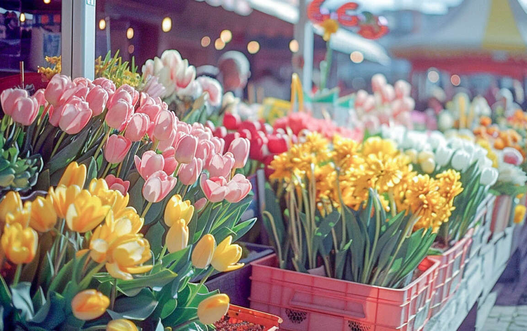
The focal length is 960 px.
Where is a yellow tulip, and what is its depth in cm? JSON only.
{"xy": [113, 232], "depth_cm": 129.1}
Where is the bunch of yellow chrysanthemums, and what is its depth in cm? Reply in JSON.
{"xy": [366, 175], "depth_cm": 193.7}
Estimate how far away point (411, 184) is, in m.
1.908
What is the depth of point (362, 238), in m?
1.928
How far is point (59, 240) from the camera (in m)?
1.344
